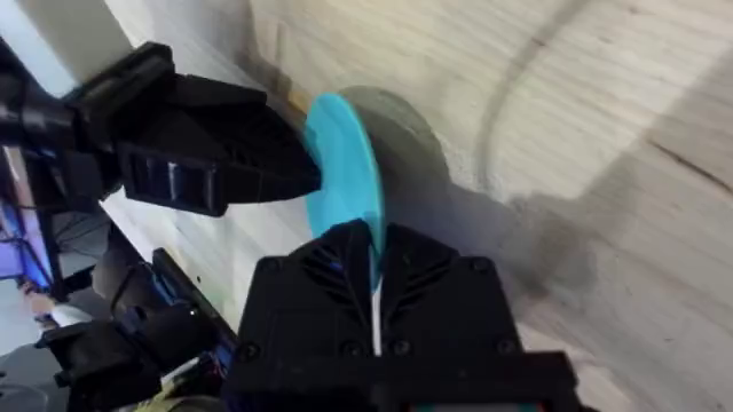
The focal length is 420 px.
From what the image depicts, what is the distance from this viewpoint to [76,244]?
7.580 feet

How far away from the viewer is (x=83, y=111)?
192 mm

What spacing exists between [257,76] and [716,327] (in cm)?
27.4

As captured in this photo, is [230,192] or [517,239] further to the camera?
[230,192]

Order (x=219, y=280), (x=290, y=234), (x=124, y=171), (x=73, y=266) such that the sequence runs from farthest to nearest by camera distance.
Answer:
(x=73, y=266) → (x=219, y=280) → (x=290, y=234) → (x=124, y=171)

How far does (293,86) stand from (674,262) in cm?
21.5

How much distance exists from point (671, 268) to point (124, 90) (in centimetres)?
26.0

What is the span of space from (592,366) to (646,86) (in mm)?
128

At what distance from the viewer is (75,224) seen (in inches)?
92.11

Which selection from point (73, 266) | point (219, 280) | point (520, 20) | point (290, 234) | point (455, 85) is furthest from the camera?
point (73, 266)

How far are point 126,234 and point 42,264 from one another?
1233 millimetres

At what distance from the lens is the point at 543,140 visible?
174 millimetres

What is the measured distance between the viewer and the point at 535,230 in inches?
7.49

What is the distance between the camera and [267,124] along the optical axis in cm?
26.2

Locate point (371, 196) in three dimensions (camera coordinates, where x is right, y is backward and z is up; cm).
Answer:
(0.0, -19.2, 0.2)

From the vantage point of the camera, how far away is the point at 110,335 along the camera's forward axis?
399 mm

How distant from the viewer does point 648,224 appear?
16.0cm

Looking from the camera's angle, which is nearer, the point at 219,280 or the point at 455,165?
the point at 455,165

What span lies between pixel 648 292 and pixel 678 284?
0.011 meters

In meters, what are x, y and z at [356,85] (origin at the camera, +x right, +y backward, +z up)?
(-0.008, -0.229, 0.063)

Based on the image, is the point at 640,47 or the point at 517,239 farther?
the point at 517,239

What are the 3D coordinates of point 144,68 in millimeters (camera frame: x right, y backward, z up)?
(-127, -235, 74)

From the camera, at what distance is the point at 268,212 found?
1.079 feet
